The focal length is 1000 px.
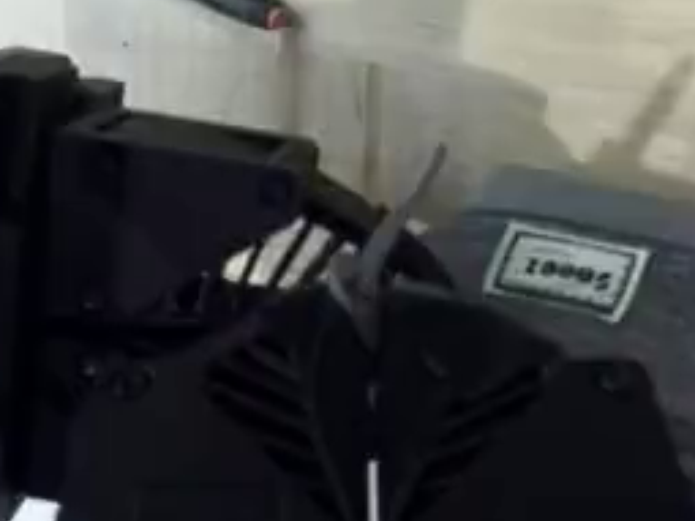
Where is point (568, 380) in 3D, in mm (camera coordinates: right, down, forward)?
(32, 17, 146)

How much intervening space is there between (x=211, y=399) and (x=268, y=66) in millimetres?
209

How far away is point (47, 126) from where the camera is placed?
0.205 m

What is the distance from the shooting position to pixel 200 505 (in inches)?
4.97

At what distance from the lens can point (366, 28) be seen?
31.0 cm

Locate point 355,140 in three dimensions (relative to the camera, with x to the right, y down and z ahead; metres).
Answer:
(0.003, -0.039, 0.321)

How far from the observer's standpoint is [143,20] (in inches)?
14.31

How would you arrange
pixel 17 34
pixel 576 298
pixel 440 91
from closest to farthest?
pixel 576 298 → pixel 440 91 → pixel 17 34

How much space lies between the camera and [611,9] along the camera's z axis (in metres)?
0.264

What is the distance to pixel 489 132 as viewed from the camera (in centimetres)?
29.3

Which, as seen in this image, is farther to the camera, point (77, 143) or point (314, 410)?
point (77, 143)

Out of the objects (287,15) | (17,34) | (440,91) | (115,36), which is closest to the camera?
(440,91)

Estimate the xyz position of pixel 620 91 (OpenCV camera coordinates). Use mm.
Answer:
(74, -46, 268)

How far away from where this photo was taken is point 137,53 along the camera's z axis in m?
0.369

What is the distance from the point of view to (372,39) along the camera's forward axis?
0.310 meters

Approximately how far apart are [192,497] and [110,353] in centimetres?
9.5

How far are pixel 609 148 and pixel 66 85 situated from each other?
14.5 centimetres

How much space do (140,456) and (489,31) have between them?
0.191 metres

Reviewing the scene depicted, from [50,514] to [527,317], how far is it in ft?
1.024

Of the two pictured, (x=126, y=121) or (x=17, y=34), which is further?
(x=17, y=34)

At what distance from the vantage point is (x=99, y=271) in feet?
0.687
